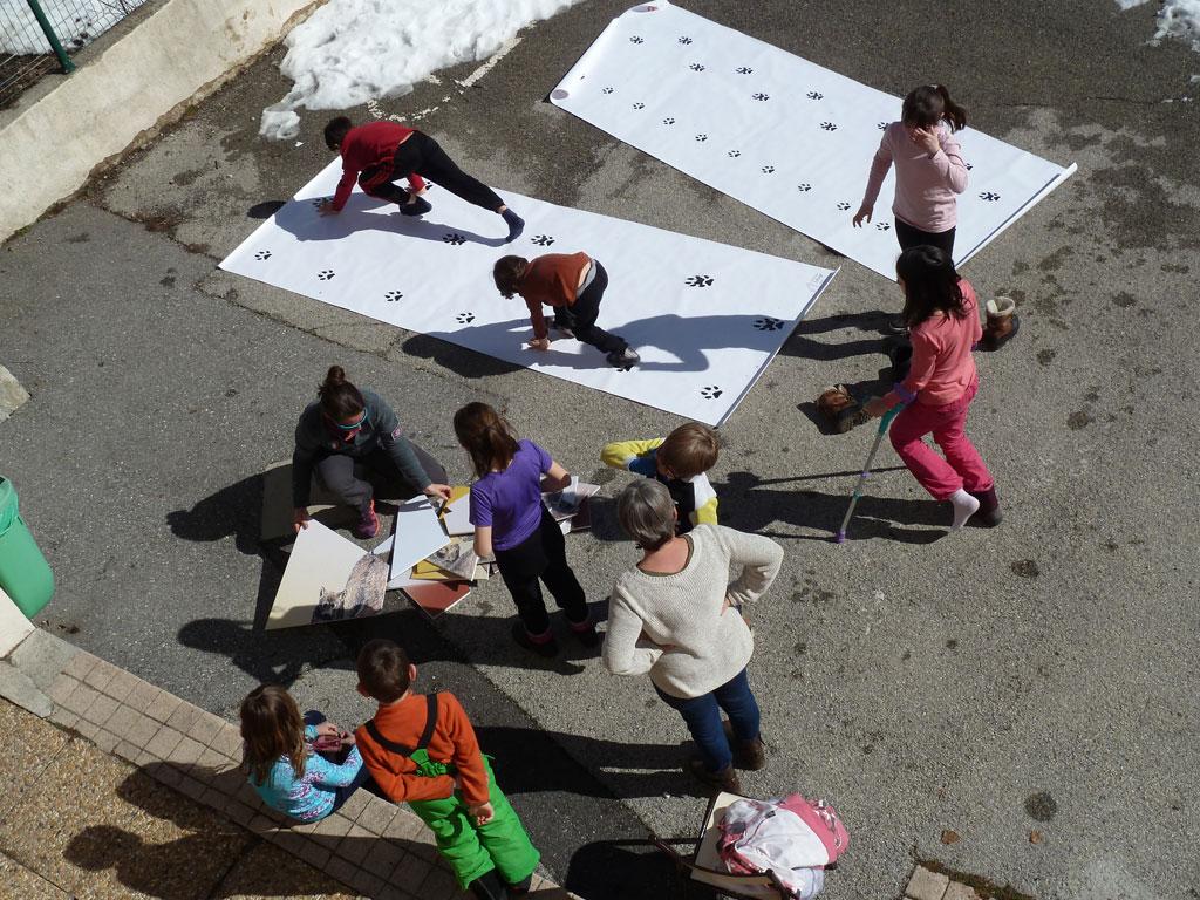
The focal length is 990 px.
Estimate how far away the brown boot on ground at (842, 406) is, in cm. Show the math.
Edges: (829, 386), (850, 430)
Physical span ≈ 26.7 cm
Span in the image = √((850 - 829)² + (430 - 386)²) = 49 px
Distance from the camera = focal length · physical span / span in the image = 990 · 26.7 / 49 = 539.4 cm
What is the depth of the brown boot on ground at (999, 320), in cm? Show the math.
Edges: (1004, 296), (997, 350)
Physical span ≈ 31.4 cm
Span in the image = √((1004 - 997)² + (350 - 296)²) = 54 px
Distance from the camera = focal length · physical span / span in the image = 990 · 31.4 / 54 = 575.7 cm
